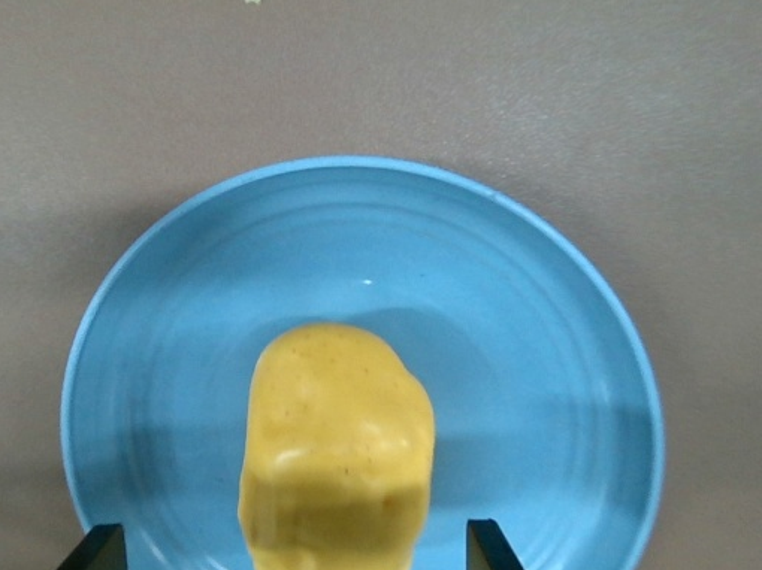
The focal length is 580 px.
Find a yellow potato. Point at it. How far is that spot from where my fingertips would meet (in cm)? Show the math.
Where the fingertips would meet: at (297, 534), depth ~ 16.4 cm
Yellow potato: at (339, 440), depth ~ 15.7 cm
Forward = object depth - fingertip depth = 15.7 - 16.4 = -0.7 cm
Right of the fingertips ~ 1.2 cm
Down from the fingertips ~ -2.8 cm
Distance = sqrt(forward**2 + right**2 + down**2) = sqrt((-0.7)**2 + 1.2**2 + (-2.8)**2) = 3.1 cm
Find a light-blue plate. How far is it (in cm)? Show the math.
Pixel: (519, 340)
Edge pixels: (62, 418), (661, 418)
Size in the image = 661 - 62 = 599 px
Physical size ~ 19.2 cm
Depth = focal length * physical size / size in the image = 580 * 19.2 / 599 = 18.6 cm
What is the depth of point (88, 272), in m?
0.209
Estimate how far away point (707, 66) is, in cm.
17.0
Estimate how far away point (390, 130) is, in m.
0.185
